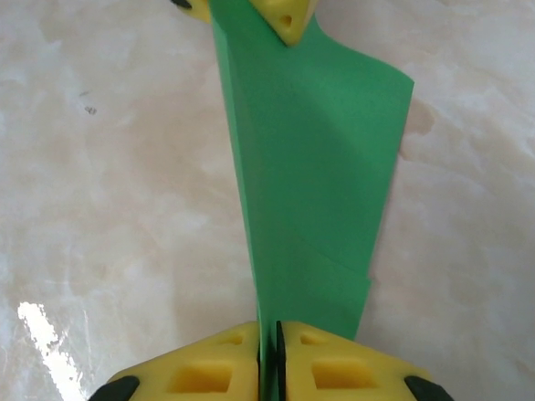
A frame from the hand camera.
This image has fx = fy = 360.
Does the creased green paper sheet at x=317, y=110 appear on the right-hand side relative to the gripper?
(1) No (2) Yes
(2)
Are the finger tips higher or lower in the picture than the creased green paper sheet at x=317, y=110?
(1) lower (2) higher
(1)
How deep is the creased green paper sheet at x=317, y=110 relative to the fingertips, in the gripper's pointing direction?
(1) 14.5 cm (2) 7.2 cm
(2)
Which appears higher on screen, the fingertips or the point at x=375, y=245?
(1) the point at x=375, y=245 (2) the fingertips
(1)
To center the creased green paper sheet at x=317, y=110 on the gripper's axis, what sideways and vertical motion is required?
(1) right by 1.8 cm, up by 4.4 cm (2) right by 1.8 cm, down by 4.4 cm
(1)
